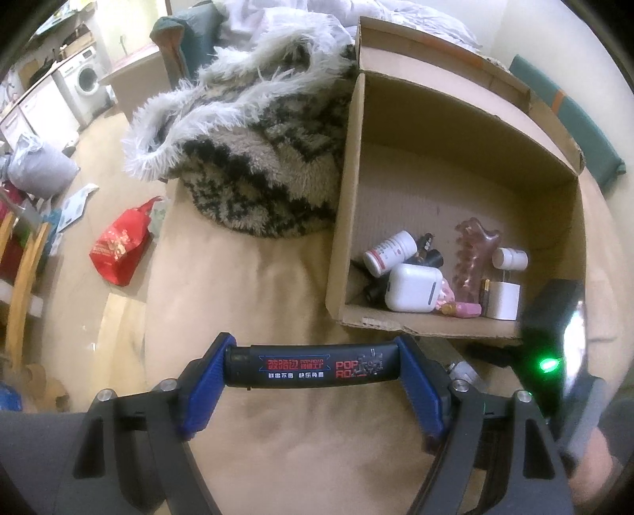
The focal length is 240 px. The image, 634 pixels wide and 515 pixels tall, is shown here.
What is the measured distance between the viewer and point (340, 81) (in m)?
0.18

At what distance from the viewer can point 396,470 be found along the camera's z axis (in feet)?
0.52

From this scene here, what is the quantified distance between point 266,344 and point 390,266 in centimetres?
12.9

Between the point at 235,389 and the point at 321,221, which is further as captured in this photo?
the point at 321,221

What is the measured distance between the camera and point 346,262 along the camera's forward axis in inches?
5.05

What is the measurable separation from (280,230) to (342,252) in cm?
11.9

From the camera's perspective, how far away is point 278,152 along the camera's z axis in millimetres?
201

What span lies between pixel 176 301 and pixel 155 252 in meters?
0.08

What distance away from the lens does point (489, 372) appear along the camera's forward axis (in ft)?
0.64

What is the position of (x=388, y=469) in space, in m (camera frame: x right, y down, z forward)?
(0.068, 0.183, 0.160)

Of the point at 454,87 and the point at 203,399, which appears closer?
the point at 203,399

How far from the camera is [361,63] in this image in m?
0.14

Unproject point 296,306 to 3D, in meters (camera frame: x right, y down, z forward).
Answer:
(-0.016, 0.033, 0.218)

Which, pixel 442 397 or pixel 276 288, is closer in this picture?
pixel 442 397

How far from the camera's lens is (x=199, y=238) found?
245 millimetres

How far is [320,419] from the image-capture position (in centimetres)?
18.0

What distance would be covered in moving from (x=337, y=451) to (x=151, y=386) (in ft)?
0.61

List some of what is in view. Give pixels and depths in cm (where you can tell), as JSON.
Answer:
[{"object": "black lighter", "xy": [309, 366], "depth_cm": 9.5}, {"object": "shaggy black-and-white throw", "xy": [253, 158], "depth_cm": 19.8}, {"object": "red bag", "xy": [121, 249], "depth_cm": 64.4}, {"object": "white bottle", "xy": [390, 253], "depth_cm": 20.8}, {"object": "white case", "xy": [412, 288], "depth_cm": 19.2}, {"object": "washing machine", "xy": [85, 79]}]
